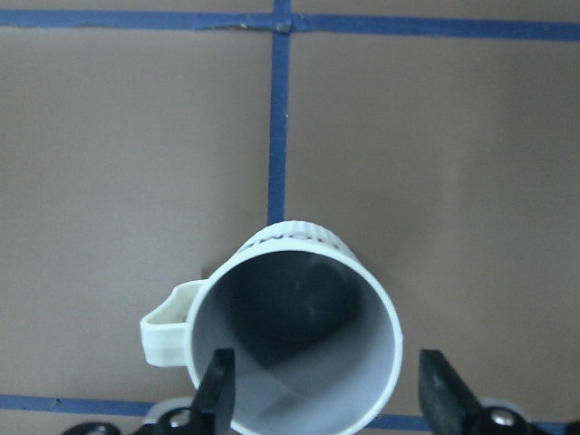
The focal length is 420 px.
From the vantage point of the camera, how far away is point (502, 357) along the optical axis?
0.26 metres

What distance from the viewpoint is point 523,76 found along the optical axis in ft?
0.78

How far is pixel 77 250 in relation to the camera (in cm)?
25.9

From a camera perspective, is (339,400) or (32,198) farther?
(32,198)

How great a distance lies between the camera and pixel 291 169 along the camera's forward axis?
24.8cm

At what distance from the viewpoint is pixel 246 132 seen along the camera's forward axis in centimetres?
24.6

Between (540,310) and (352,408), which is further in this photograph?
(540,310)

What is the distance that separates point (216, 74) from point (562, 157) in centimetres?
20.5

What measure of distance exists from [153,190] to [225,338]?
0.10m

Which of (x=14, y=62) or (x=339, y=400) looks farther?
(x=14, y=62)

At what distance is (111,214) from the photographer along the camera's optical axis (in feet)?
0.84

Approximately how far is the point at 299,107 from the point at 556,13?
0.15 metres

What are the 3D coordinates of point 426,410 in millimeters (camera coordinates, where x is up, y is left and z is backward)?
(-65, -46, -143)

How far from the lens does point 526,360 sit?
258mm

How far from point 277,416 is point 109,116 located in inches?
7.46

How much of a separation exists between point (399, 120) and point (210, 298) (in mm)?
147

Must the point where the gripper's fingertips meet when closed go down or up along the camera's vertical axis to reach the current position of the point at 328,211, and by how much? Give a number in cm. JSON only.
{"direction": "up", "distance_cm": 6.2}

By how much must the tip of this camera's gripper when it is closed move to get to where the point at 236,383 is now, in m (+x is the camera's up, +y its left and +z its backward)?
(-0.016, 0.037, -0.026)

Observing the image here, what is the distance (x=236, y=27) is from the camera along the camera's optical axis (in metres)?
0.24

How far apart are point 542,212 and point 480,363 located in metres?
0.10

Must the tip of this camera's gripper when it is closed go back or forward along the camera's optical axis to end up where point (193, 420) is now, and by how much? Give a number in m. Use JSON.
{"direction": "back", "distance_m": 0.054}

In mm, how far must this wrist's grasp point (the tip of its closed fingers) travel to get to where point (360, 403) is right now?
29

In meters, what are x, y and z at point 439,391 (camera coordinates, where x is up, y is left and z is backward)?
(-0.053, -0.045, -0.129)

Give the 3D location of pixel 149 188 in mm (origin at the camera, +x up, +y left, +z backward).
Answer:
(19, 85, -252)

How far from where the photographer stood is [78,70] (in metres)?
0.24
